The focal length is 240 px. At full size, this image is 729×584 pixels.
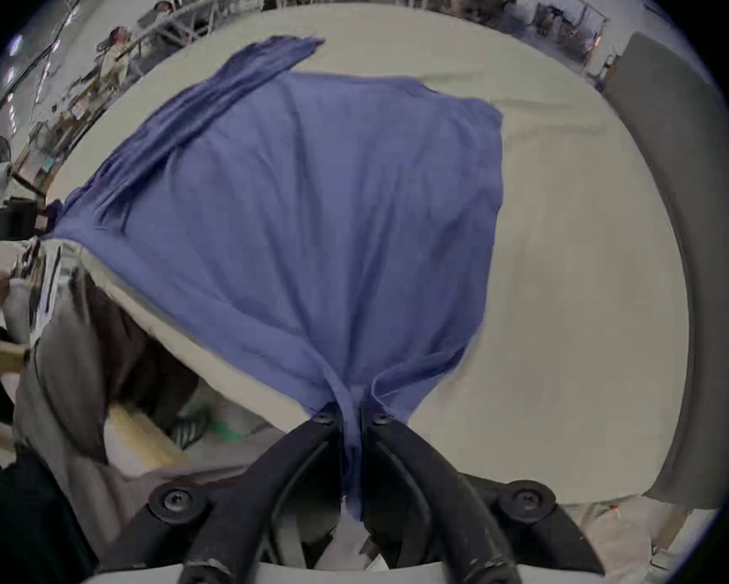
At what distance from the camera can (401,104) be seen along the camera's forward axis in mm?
217

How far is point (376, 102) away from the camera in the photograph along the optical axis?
21.9 centimetres

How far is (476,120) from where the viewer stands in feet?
0.714

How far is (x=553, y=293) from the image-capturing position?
17.2 cm

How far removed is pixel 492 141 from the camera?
0.691 ft

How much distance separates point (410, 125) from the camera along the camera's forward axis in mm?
215

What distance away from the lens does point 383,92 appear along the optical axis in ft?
0.722

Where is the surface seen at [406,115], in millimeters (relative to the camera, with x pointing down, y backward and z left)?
(-194, -216, -49)

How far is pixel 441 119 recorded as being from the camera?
214 millimetres

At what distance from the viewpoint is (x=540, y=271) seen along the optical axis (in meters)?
0.177
